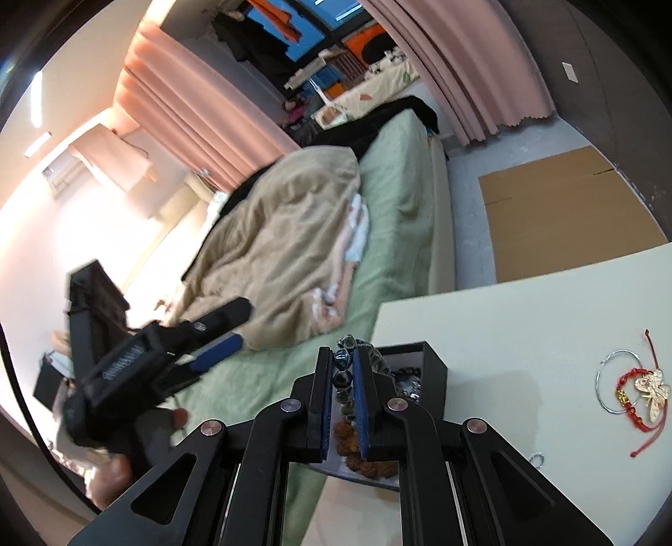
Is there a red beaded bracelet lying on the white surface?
Yes, on the right side.

Quick one: depth of the black box at (x=433, y=366)? Reply in plain English.
The depth is 186 millimeters.

Kindly provide the distance between the white table at (x=525, y=328) and the black box at (x=433, y=366). Reply in plain English.
About 98 millimeters.

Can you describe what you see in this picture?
My black gripper jaws are over a small dark box of beaded items on a white table with other jewelry, while a hand holds another black gripper beside a bed with green bedding and pink curtains hang behind.

Where along the depth axis is the white table at (x=525, y=328), counting from the camera? Reply in plain English.
The depth is 187 millimeters.

